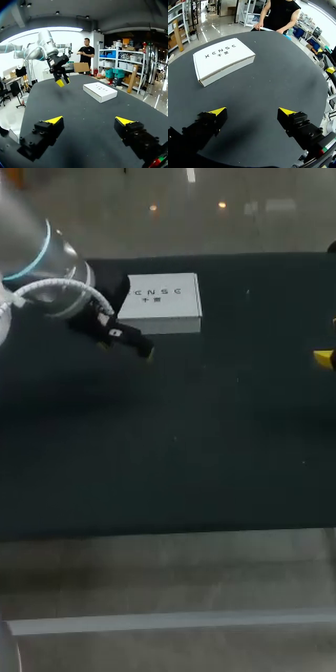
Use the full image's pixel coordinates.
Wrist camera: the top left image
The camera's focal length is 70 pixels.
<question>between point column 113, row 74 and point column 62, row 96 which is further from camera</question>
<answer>Point column 113, row 74</answer>
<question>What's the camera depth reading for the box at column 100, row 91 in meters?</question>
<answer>Approximately 0.44 m</answer>
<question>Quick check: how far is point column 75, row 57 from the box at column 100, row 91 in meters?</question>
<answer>Approximately 3.34 m</answer>
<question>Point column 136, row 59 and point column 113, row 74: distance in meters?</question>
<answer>Approximately 1.11 m</answer>
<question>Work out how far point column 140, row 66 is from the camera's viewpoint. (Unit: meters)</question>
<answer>Approximately 1.92 m</answer>
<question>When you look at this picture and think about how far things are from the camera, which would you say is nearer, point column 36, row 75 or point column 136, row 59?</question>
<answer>Point column 136, row 59</answer>
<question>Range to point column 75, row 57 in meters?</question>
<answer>Approximately 3.46 m</answer>
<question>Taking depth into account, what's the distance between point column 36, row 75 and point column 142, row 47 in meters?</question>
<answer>Approximately 4.32 m</answer>
